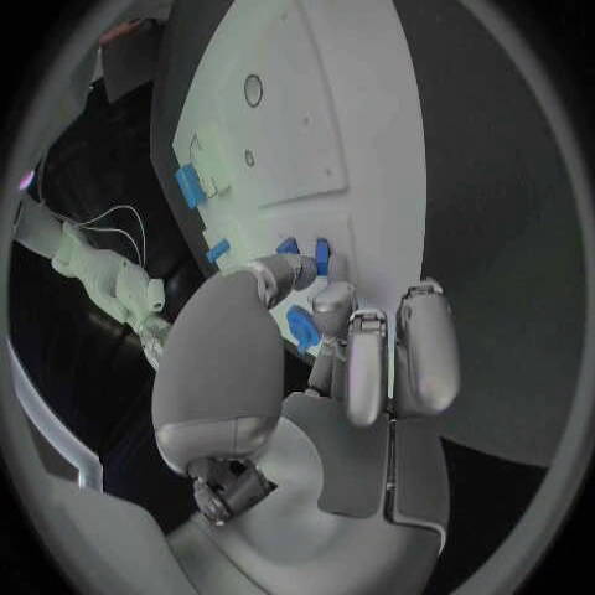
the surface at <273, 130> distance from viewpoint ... 4.1 in
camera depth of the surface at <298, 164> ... 4.3 in
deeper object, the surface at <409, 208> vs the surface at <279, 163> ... The surface at <279, 163>
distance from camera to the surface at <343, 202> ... 4.4 in
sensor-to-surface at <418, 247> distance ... 3.6 in
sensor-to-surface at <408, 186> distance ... 3.1 in
